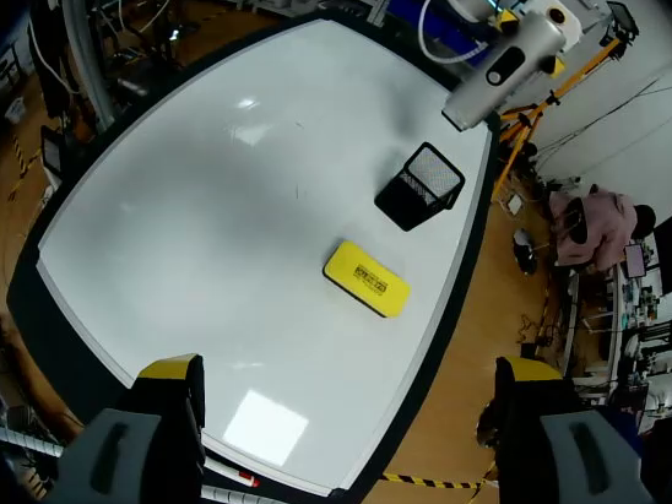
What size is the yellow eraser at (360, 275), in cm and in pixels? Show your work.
True span: about 11.0 cm
Endpoints: (333, 255), (403, 307)
Span in pixels = sqrt((403 - 333)^2 + (307 - 255)^2) = 87 px
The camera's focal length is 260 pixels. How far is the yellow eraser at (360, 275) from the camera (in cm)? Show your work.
Depth = focal length * true span / span in pixels = 260 * 11.0 / 87 = 32.9 cm
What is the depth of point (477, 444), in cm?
112.8
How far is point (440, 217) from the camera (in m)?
0.419
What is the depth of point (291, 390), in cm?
26.7
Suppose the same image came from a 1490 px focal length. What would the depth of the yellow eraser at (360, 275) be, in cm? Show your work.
Depth = focal length * true span / span in pixels = 1490 * 11.0 / 87 = 188.4 cm
